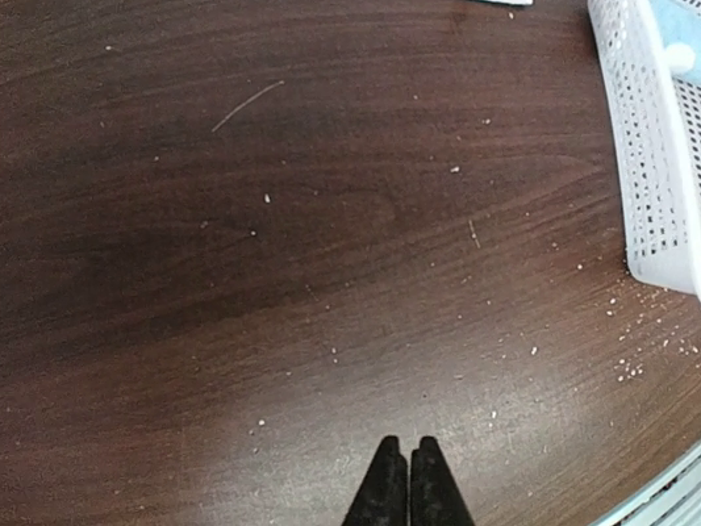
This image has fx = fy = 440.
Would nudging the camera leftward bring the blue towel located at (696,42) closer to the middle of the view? no
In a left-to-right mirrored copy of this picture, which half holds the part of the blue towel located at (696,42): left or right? left
